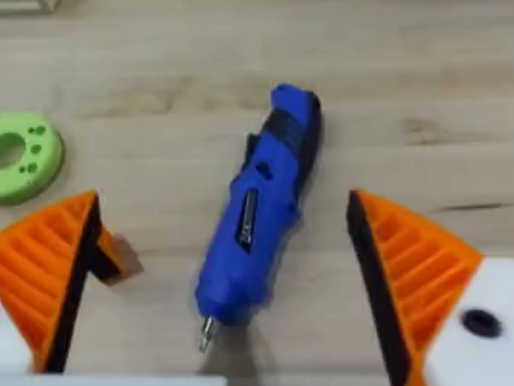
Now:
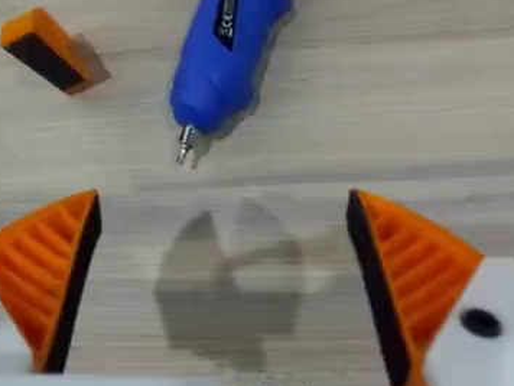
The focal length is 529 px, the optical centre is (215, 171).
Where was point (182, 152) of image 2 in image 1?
[204, 341]
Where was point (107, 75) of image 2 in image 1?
[141, 270]
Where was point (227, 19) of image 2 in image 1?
[246, 228]
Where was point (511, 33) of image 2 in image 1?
[488, 246]
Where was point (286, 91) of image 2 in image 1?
[297, 289]
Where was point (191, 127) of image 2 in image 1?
[212, 319]
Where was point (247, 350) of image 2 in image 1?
out of view
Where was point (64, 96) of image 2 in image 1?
[102, 286]
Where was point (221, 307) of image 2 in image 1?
out of view
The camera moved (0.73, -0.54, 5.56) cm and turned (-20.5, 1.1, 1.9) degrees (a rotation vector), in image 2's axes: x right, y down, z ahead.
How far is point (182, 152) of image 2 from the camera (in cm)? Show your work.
In image 1: (204, 341)
Lens distortion: small
Corrected for the turn = (204, 341) rotated by (20.5, -1.1, -1.9) degrees = (197, 147)
Parallax in x = 197 - 182 = 15 px
Pixels from centre = 197 - 215 = -18 px
Depth = (focal length * move right - pixels from centre * move ahead) / parallax = (529 * 0.73 - (-18) * 5.56) / 15 = (386.17 - (-100.08)) / 15 = 486.25 / 15 = 32.4 cm
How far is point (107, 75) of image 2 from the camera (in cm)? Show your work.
In image 1: (141, 270)
Lens distortion: small
Corrected for the turn = (141, 270) rotated by (20.5, -1.1, -1.9) degrees = (131, 81)
Parallax in x = 131 - 107 = 24 px
Pixels from centre = 131 - 215 = -84 px
Depth = (focal length * move right - pixels from centre * move ahead) / parallax = (529 * 0.73 - (-84) * 5.56) / 24 = (386.17 - (-467.04)) / 24 = 853.21 / 24 = 35.6 cm
